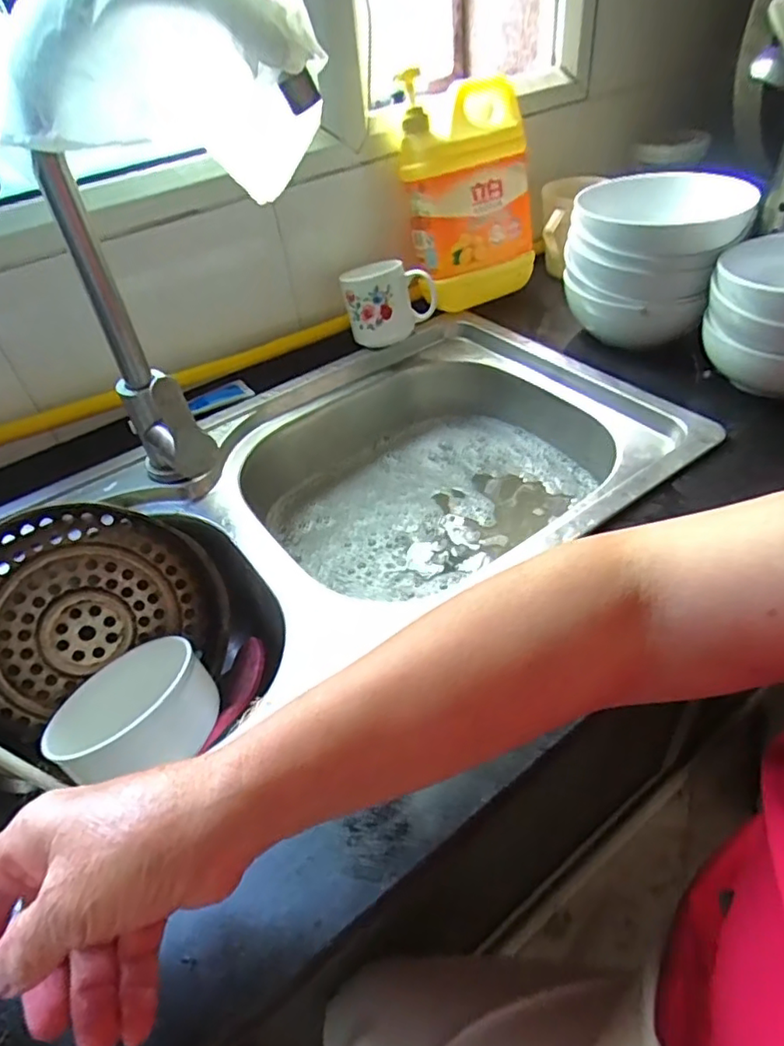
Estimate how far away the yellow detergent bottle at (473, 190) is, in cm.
70.0
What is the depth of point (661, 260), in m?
0.565
